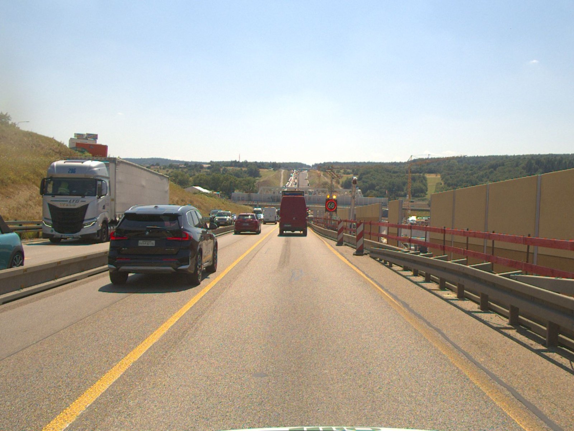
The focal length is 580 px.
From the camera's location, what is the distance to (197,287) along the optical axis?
1172 cm

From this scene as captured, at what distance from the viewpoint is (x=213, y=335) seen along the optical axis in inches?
285

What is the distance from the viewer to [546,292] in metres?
6.44

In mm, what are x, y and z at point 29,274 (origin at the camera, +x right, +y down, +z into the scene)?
(-4627, 1014, 10580)

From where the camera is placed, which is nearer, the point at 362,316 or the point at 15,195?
the point at 362,316

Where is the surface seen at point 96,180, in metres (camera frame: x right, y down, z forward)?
(-8.93, -1.58, 27.46)

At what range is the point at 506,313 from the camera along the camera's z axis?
9016mm

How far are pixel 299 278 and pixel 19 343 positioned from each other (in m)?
7.51

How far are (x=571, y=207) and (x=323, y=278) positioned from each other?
8.23 meters

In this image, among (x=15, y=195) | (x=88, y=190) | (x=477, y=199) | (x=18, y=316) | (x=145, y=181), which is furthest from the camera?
(x=15, y=195)

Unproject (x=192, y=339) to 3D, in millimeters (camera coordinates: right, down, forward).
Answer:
(-1134, 1408, 6970)

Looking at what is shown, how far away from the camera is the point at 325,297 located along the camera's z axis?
414 inches

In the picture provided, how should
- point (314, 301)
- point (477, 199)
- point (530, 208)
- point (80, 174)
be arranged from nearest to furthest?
1. point (314, 301)
2. point (530, 208)
3. point (477, 199)
4. point (80, 174)

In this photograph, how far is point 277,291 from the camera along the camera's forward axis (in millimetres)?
11225

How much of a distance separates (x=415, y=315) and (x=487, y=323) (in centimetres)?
106

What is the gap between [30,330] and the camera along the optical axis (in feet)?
24.5

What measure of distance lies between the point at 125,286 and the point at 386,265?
26.7 ft

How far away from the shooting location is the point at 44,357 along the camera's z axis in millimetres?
6148

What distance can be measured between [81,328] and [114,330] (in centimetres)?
57

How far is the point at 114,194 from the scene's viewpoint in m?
29.9

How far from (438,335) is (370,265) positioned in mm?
9817

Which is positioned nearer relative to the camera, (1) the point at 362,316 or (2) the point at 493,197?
(1) the point at 362,316

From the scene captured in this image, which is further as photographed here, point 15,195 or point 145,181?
point 15,195
